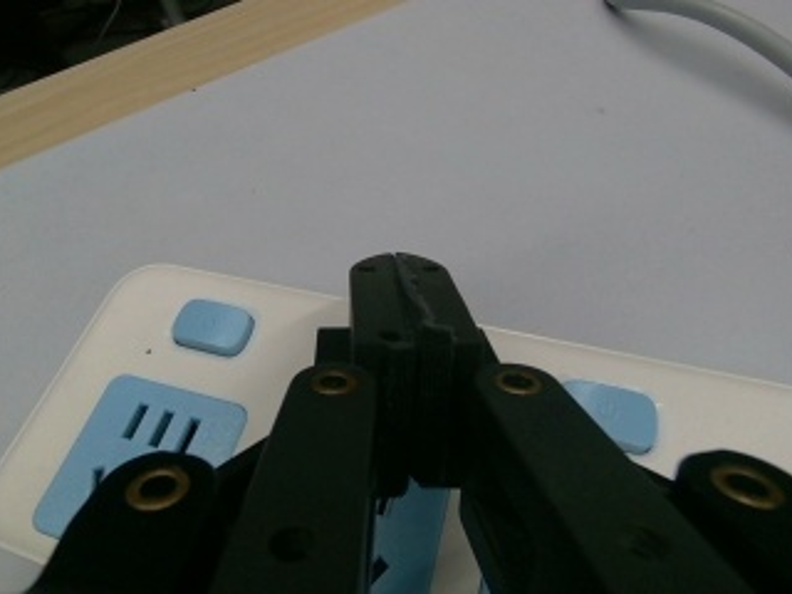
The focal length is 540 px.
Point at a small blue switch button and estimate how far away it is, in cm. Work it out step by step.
Location: (211, 327)
Edges: (207, 349), (219, 304)
Size in the image = sqrt((219 - 207)^2 + (349 - 304)^2) = 47 px
Real size: about 1.1 cm
Depth = focal length * real size / size in the image = 540 * 1.1 / 47 = 12.6 cm
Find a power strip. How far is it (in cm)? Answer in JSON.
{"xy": [154, 389], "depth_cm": 11.7}
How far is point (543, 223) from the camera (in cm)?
16.7
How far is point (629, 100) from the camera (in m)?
0.194
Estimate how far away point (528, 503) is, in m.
0.059
